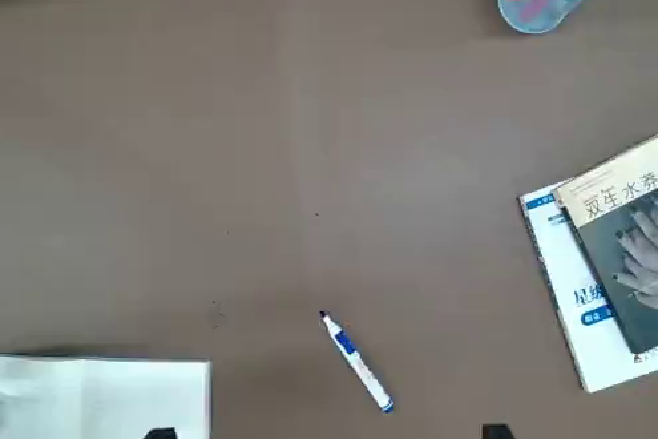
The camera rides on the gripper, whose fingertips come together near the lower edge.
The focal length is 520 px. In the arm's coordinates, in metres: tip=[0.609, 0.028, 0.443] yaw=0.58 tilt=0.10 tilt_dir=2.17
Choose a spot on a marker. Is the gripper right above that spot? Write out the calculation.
Marker: pixel (358, 362)
Where the gripper would land: (358, 292)
Error right in the image ≈ -0.001 m
Error up in the image ≈ -0.080 m
Image right, in the arm's axes = (cos(yaw), sin(yaw)) = (cos(0.58), sin(0.58)) = (0.836, 0.548)
Image up, in the arm's axes = (-sin(yaw), cos(yaw)) = (-0.548, 0.836)
Move = error right · image right + error up · image up = -0.001 · (0.836, 0.548) + (-0.080) · (-0.548, 0.836) = (0.043, -0.067) m
Goal = tip + move = (0.609, 0.028) + (0.043, -0.067) = (0.652, -0.039) m
Distance to move = √(0.043² + (-0.067)²) = 0.080 m
Lined up (within 0.02 m)? 0.080 ≥ 0.02, so no
